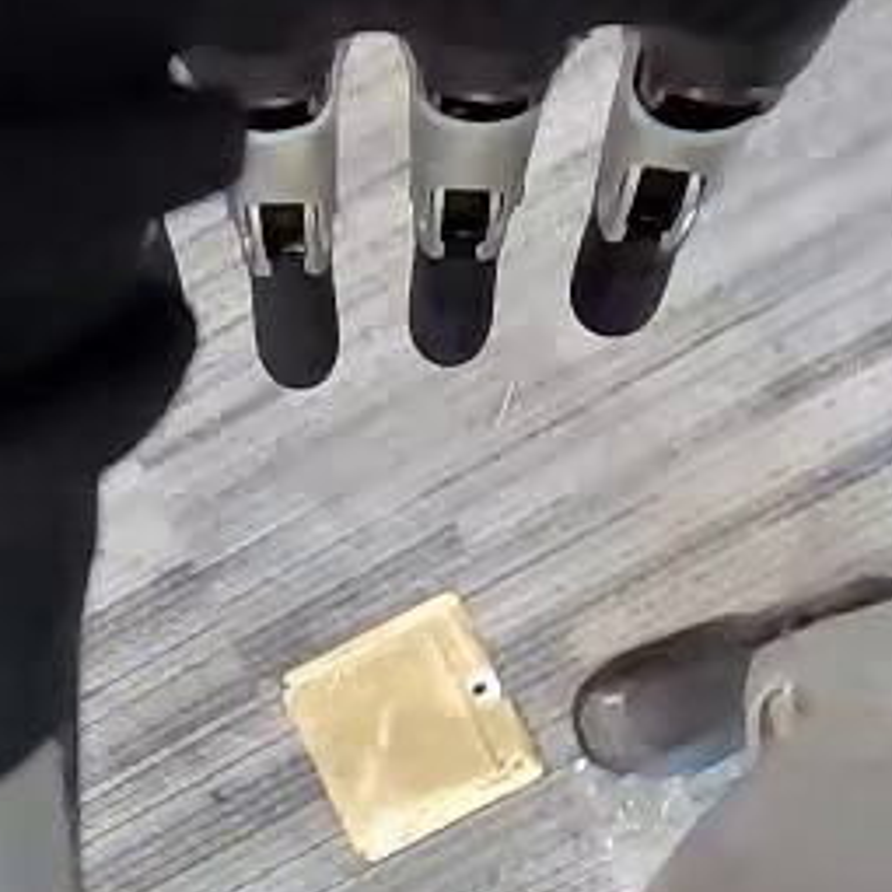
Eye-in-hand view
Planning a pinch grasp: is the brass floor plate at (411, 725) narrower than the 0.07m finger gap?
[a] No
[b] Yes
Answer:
a
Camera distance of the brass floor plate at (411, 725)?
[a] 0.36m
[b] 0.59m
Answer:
b
